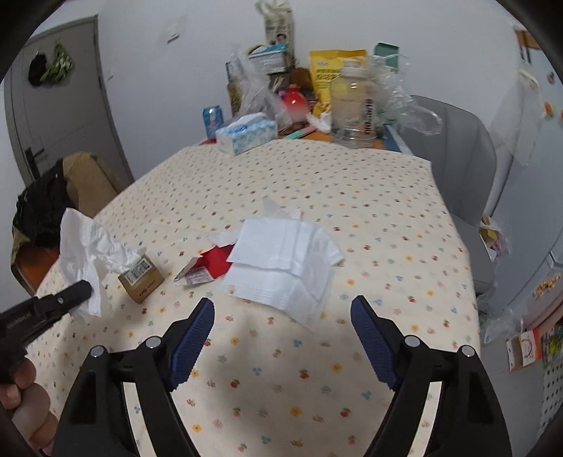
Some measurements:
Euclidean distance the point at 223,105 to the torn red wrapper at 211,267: 40.7 in
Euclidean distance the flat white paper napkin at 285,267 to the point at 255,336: 2.6 in
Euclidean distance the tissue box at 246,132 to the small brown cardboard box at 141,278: 16.1 in
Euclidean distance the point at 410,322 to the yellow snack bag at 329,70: 29.2 in
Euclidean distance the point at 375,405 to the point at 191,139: 54.7 in
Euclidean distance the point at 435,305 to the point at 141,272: 12.4 in
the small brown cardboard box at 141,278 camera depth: 7.8 in
